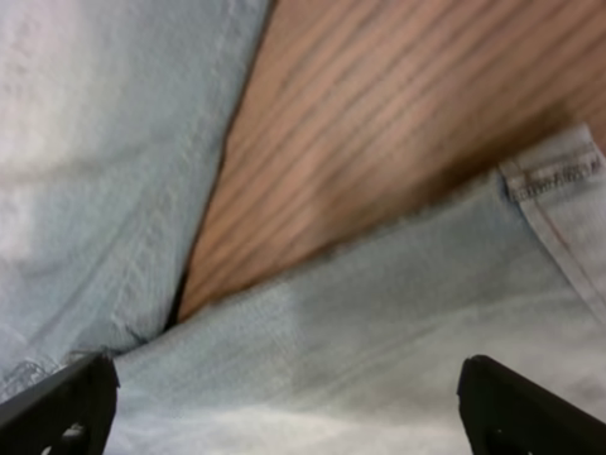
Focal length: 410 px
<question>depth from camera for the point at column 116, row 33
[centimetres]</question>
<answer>21.8 cm</answer>
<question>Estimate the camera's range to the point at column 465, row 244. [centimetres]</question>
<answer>19.5 cm</answer>
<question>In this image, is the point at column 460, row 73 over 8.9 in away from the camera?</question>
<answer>no</answer>
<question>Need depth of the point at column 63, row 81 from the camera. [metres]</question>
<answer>0.235 m</answer>
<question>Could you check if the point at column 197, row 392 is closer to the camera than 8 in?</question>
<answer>no</answer>
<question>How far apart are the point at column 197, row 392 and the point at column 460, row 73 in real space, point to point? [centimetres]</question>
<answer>23.6 cm</answer>
